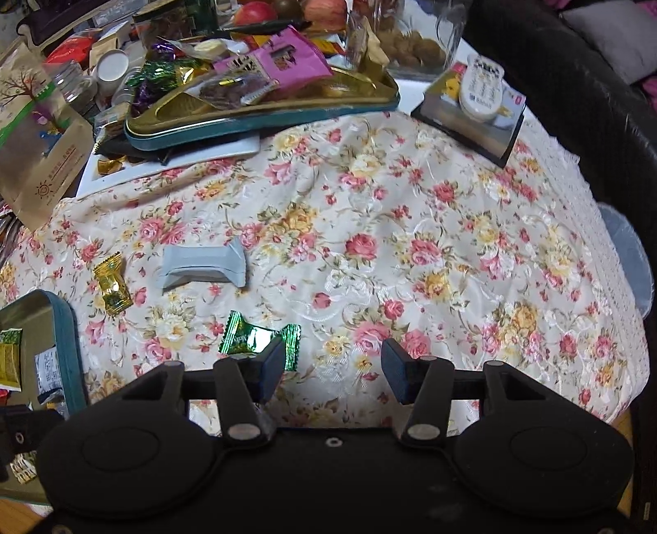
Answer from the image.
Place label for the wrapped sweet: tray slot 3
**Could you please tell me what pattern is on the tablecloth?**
A floral pattern

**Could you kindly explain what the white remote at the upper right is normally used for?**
It is normally used to control a device from a distance.

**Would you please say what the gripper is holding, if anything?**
The gripper isn't holding anything.

**So is the green candy at [254, 338] further from the camera than 11 cm, would you say? Return a boolean.**
true

**What's the as-the-crow-flies distance from the grey packet at [203, 262] to pixel [288, 28] (centimeters)? Answer in a sentence.**
It comes to 26.4 cm.

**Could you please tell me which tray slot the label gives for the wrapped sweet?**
The label gives tray slot 3 for the wrapped sweet.

